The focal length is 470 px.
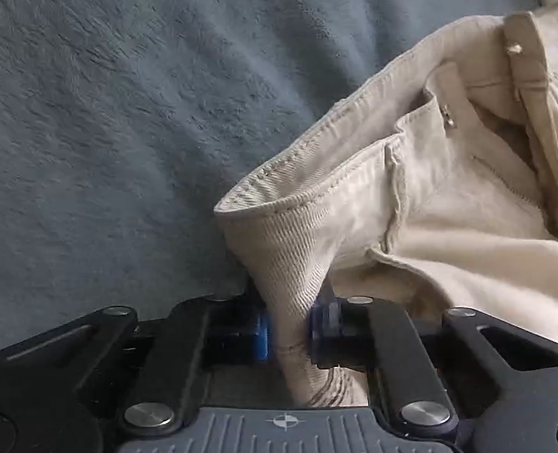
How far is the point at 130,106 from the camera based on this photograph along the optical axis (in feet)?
0.619

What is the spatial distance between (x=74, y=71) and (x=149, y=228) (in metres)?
0.076

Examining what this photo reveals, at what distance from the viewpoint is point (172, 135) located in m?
0.194

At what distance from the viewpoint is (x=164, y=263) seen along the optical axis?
18.8cm

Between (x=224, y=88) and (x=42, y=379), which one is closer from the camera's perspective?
(x=42, y=379)

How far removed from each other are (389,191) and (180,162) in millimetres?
87

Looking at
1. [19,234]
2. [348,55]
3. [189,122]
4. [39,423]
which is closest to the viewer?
[39,423]

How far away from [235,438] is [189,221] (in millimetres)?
135

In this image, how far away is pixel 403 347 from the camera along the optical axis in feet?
0.283

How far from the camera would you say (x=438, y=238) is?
7.54 inches

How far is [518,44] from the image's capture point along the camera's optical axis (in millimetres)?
207

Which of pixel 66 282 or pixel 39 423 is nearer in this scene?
pixel 39 423

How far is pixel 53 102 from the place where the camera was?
0.176 meters

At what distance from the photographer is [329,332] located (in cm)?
10.3

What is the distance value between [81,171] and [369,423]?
0.508 ft

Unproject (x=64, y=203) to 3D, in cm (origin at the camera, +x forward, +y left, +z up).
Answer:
(17.5, 8.6, 0.8)

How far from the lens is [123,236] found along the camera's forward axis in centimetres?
18.3

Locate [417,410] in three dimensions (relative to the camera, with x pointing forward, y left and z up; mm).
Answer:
(68, -22, -30)

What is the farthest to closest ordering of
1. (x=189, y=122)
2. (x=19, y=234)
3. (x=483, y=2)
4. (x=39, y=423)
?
(x=483, y=2) > (x=189, y=122) > (x=19, y=234) > (x=39, y=423)

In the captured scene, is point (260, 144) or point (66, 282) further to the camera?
point (260, 144)

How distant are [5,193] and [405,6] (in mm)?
245

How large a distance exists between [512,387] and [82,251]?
6.31 inches

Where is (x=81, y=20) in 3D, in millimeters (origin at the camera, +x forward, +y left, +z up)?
(183, 90, 90)
